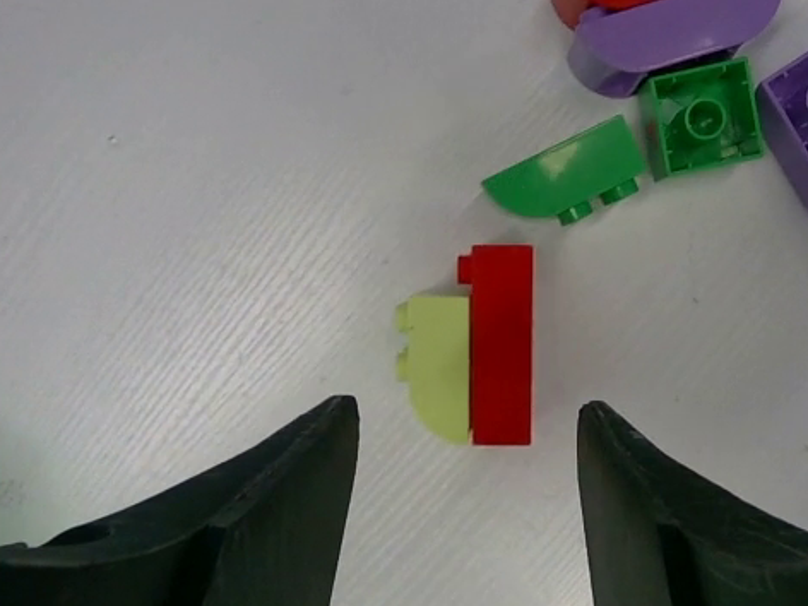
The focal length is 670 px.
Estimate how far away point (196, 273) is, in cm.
23.9
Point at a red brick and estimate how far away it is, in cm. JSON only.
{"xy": [500, 343], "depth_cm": 20.9}
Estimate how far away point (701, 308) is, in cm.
23.9
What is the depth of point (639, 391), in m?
0.242
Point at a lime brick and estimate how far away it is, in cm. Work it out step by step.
Position in the image: (439, 368)
Opposite edges: (433, 293), (433, 433)
Apparent span = 433 − 293 = 140 px
True span ≈ 4.4 cm
Depth = focal length × true span ÷ apparent span = 670 × 4.4 ÷ 140 = 21.1 cm
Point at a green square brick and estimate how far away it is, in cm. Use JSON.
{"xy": [707, 117], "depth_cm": 21.6}
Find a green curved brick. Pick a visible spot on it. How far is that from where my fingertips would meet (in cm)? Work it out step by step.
Where the fingertips would meet: pixel (463, 412), depth ≈ 14.9 cm
Green curved brick: pixel (567, 185), depth ≈ 20.4 cm
Ahead = object depth − fingertip depth = 20.4 − 14.9 = 5.5 cm
Right of the fingertips ≈ 2.9 cm
Down from the fingertips ≈ -6.3 cm
Distance = √(ahead² + right² + down²) = √(5.5² + 2.9² + (-6.3)²) = 8.9 cm
